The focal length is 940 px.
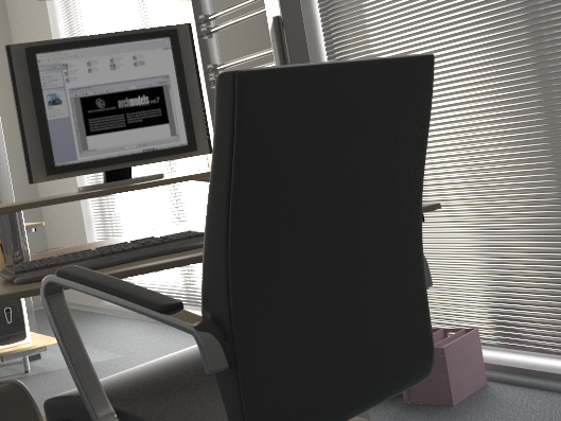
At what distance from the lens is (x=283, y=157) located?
1.37m

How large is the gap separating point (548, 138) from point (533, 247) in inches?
14.9

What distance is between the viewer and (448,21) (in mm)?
3308

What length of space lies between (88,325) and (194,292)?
3.16 feet

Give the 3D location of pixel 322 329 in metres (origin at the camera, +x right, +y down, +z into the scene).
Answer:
(0.07, 0.19, 1.50)

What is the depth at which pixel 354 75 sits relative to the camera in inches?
57.5

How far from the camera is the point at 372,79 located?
4.92ft

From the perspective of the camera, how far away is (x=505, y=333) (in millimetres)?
3359

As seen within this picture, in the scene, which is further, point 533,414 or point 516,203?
point 516,203

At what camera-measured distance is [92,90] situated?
2516 millimetres

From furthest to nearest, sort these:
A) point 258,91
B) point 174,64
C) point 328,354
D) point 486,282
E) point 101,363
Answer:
point 101,363 → point 486,282 → point 174,64 → point 328,354 → point 258,91

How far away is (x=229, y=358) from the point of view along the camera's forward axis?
137 centimetres

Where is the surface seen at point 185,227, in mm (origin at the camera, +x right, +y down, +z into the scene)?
(-281, 50, 2753)

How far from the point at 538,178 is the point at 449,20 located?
0.64m

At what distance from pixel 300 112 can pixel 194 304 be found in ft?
13.1

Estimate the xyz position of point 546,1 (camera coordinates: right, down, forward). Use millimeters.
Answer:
(825, -650, 2948)

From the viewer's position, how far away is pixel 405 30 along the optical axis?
3.48 metres

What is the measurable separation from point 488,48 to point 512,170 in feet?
1.36

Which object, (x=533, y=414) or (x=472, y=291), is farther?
(x=472, y=291)

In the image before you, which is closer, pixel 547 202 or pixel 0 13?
pixel 547 202

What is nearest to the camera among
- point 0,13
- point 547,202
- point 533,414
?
point 533,414

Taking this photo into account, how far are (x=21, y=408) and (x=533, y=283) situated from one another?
174 centimetres

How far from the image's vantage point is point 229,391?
54.6 inches
